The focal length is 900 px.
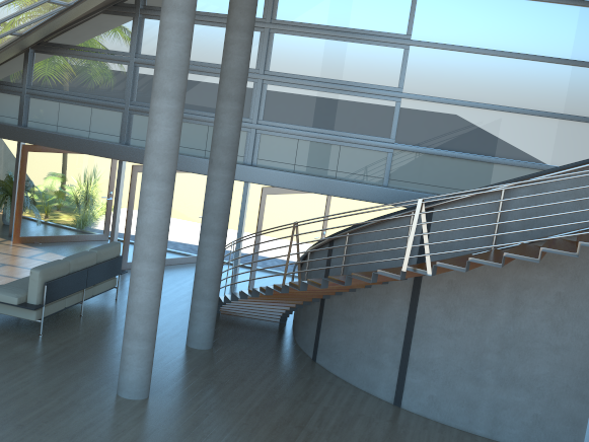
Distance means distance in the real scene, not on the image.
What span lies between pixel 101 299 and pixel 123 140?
3.73m

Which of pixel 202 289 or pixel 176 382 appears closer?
pixel 176 382

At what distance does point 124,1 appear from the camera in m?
16.6

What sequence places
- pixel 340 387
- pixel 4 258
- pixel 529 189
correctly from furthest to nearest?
pixel 4 258 > pixel 340 387 > pixel 529 189

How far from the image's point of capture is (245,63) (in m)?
12.0

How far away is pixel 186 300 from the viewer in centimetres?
1503

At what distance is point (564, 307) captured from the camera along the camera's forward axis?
10.3 m

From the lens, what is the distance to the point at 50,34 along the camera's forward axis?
675 inches

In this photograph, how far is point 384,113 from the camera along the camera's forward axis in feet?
51.3

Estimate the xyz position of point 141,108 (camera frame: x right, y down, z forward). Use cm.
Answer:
(-285, -209, 1660)

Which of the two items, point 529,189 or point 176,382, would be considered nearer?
point 529,189

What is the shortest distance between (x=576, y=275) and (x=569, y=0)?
21.3ft

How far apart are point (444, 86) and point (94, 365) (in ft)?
25.4

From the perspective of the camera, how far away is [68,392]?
400 inches

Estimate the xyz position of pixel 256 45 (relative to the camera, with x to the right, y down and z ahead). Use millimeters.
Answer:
(-668, -3123, 15917)

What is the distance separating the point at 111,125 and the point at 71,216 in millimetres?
2446

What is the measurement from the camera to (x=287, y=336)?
45.4 ft

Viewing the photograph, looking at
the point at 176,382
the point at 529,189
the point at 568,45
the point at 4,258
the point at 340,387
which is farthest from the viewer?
the point at 4,258

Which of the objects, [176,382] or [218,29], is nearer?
[176,382]

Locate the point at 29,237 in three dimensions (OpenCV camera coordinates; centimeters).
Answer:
(-527, 33, 1762)

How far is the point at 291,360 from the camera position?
41.5ft

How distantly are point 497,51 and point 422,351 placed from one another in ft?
20.5

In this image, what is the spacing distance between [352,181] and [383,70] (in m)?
1.98
